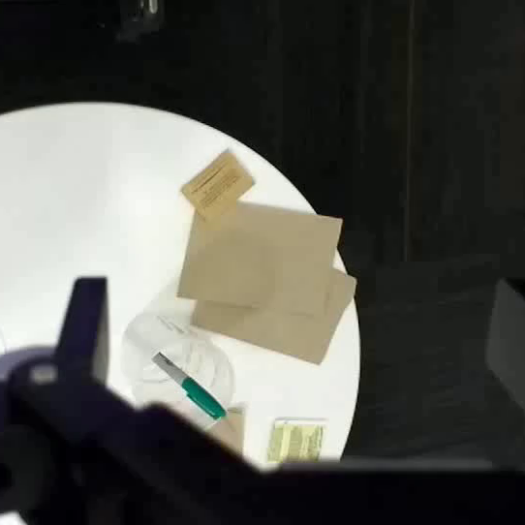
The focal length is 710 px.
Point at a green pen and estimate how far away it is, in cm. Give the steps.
Position in the image: (195, 390)
Edge pixels: (154, 356), (222, 416)
Apparent size = sqrt((222 - 154)**2 + (416 - 356)**2) = 91 px
Real size ~ 9.1 cm
Distance = focal length * real size / apparent size = 710 * 9.1 / 91 = 71.0 cm
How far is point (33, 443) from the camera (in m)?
0.111
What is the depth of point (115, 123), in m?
0.657
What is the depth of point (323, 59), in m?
1.535
